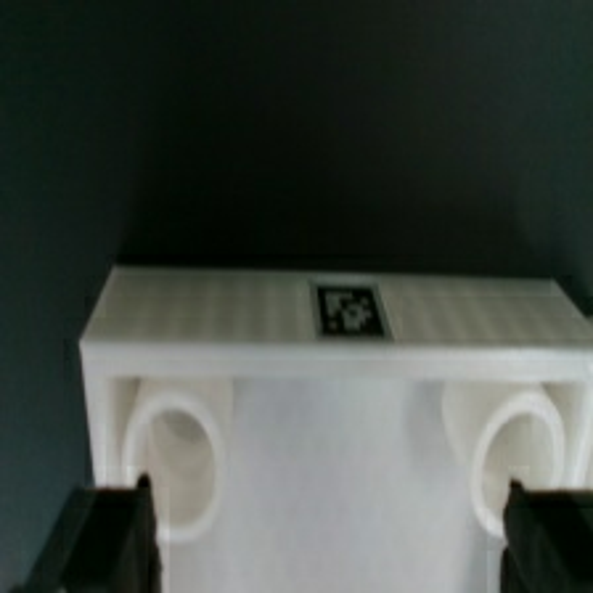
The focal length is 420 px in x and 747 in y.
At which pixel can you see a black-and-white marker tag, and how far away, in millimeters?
[350, 308], 139 millimeters

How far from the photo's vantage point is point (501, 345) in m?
0.13

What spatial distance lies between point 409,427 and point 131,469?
0.10 metres

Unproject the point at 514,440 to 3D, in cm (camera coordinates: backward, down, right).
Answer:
(-16.0, 3.2, 8.1)

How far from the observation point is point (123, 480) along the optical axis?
137mm

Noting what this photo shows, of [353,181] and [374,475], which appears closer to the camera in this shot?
[353,181]

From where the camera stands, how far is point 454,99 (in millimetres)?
140

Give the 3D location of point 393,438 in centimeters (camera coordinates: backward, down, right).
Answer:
(-16.8, 3.3, 3.7)

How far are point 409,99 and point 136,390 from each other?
0.11m

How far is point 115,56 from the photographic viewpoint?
131mm

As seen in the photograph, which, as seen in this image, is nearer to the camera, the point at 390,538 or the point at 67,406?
the point at 67,406

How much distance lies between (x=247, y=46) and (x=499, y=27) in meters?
0.08

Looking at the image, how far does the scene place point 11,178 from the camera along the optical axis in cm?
13.8

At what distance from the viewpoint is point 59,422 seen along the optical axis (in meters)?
0.16

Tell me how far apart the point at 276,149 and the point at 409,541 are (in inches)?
4.38

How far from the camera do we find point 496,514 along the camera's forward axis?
0.491 ft

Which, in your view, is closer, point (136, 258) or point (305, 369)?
point (305, 369)

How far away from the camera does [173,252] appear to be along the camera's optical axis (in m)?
0.15
